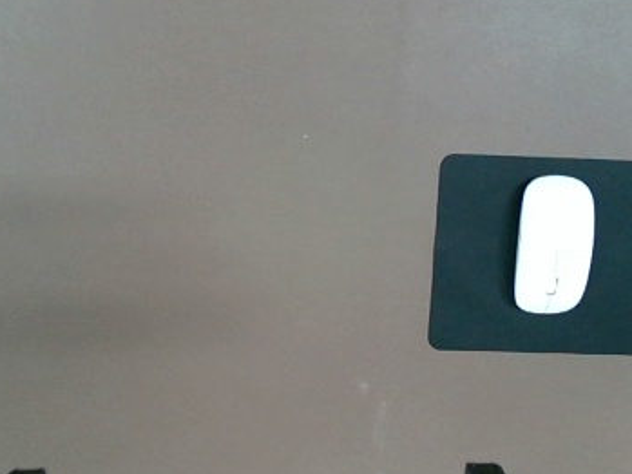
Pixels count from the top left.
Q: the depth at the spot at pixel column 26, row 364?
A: 0.577 meters
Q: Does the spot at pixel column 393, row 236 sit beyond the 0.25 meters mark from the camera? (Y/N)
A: Y
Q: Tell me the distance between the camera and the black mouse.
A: I can't find the black mouse in this picture.
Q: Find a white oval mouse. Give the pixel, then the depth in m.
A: column 555, row 243, 0.556 meters
